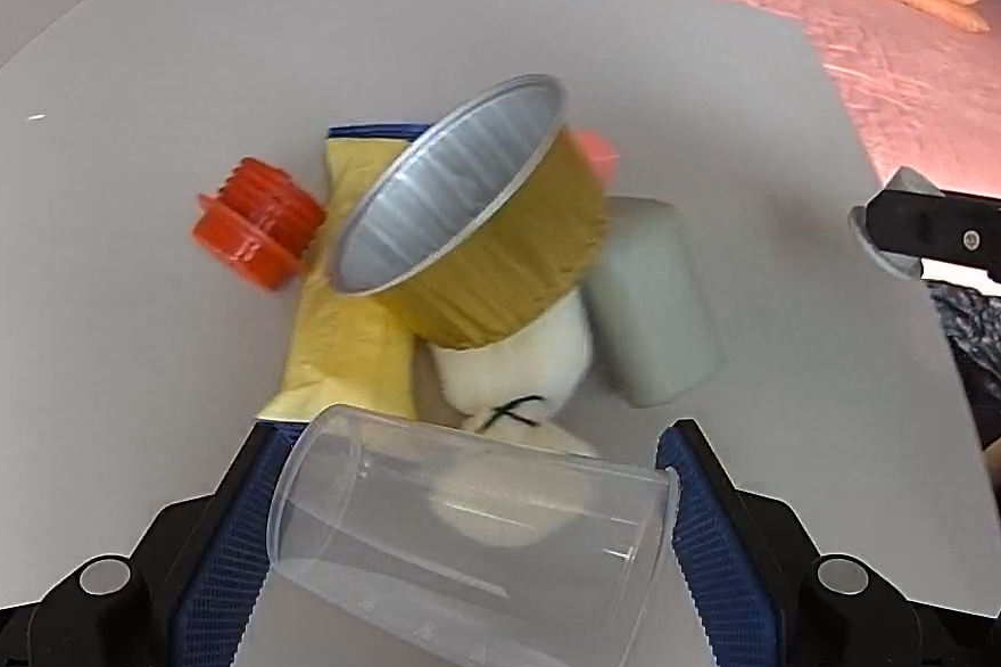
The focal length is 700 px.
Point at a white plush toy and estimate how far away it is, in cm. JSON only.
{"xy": [515, 356], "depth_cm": 18.5}
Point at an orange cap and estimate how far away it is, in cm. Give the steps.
Location: (254, 225)
Endpoints: (227, 265), (292, 179)
Span in the image = √((292 − 227)² + (265 − 179)²) = 108 px
Physical span ≈ 3.3 cm
Distance from the camera = focal length × physical span ÷ span in the image = 700 × 3.3 ÷ 108 = 21.4 cm
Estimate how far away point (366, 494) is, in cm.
10.2
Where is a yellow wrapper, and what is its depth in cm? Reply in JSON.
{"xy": [345, 339], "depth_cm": 19.4}
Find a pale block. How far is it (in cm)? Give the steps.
Location: (652, 299)
Endpoints: (611, 203), (676, 398)
Span in the image = √((676 − 611)² + (398 − 203)²) = 206 px
Physical span ≈ 5.8 cm
Distance from the camera = focal length × physical span ÷ span in the image = 700 × 5.8 ÷ 206 = 19.7 cm
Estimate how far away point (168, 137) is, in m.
0.29
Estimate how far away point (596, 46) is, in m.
0.38
